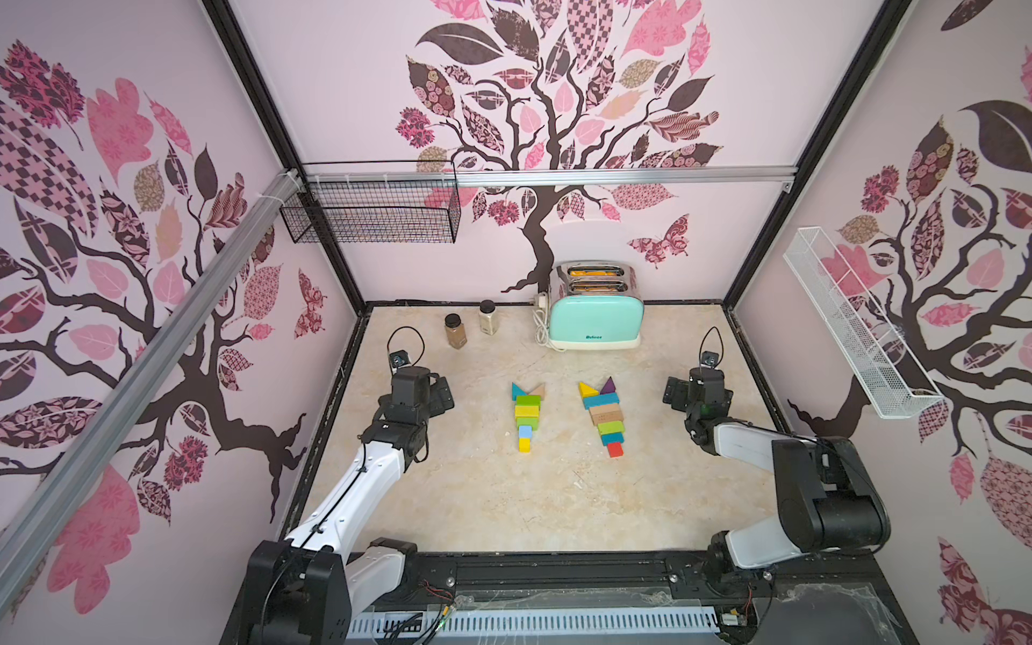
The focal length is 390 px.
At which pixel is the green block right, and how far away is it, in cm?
(603, 427), 96.0 cm
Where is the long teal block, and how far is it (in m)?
(611, 399), 1.019 m
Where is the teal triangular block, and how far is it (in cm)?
(516, 392), 102.0 cm
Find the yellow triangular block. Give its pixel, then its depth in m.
(584, 391), 1.008 m
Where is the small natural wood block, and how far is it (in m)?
(539, 391), 1.020 m
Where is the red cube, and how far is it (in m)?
(615, 450), 0.927 m
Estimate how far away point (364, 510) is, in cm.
49.5
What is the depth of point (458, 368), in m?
1.097
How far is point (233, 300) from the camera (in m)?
0.746
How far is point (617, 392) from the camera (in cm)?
103.3
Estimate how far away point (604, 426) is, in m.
0.960
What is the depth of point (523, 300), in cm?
125.5
